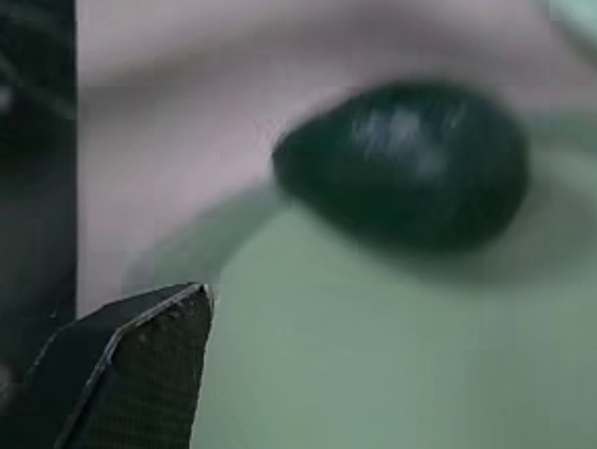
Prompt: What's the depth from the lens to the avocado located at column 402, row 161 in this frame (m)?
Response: about 0.231 meters

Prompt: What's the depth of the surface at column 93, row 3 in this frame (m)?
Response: about 0.425 meters

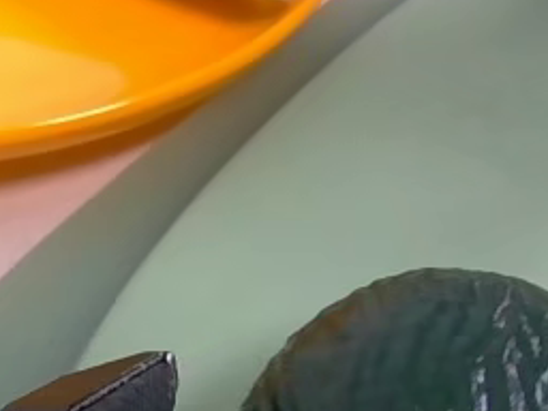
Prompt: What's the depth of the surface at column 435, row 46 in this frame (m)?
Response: about 0.201 meters

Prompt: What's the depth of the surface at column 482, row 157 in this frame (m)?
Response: about 0.176 meters

